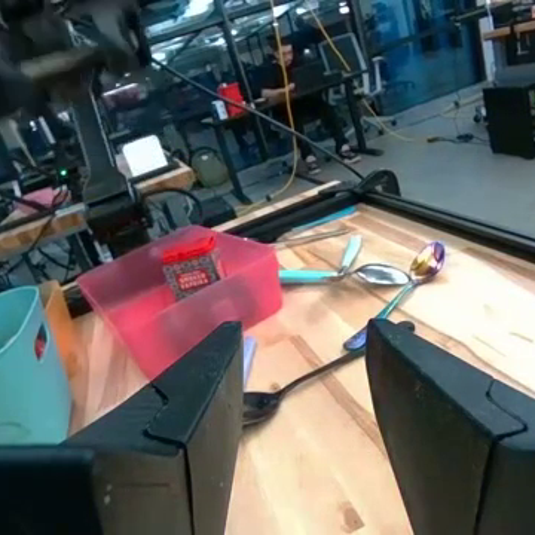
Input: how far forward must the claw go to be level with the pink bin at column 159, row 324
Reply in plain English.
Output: The forward distance from the fingertips along the approach axis to the pink bin at column 159, row 324 is 31.4 centimetres.
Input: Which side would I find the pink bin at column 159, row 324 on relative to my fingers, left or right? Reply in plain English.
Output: The pink bin at column 159, row 324 is positioned to the gripper's left.
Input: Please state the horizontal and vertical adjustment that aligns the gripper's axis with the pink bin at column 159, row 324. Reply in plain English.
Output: The sideways and vertical offset from the gripper's axis to the pink bin at column 159, row 324 is 11.4 centimetres to the left and 15.9 centimetres down.
